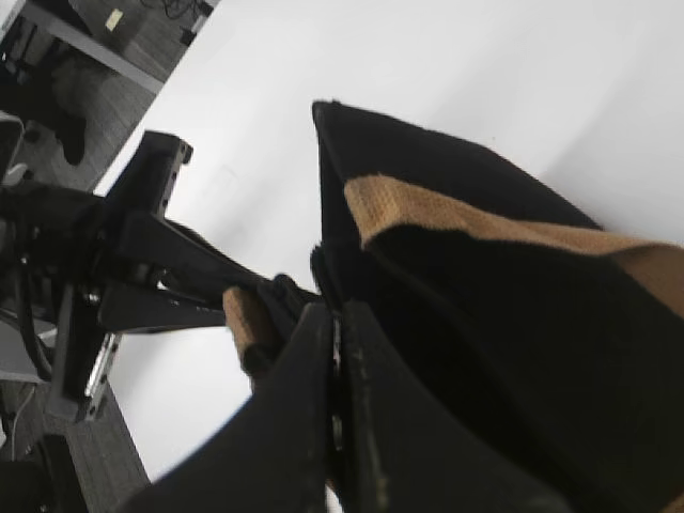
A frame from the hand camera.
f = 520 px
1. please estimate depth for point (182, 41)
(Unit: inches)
85 in
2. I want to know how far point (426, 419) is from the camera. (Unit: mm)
75 mm
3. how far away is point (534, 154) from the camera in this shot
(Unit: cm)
32 cm
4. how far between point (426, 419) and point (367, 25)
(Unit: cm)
44 cm
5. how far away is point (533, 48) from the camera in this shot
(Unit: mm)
344 mm
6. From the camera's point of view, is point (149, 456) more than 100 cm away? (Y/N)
N
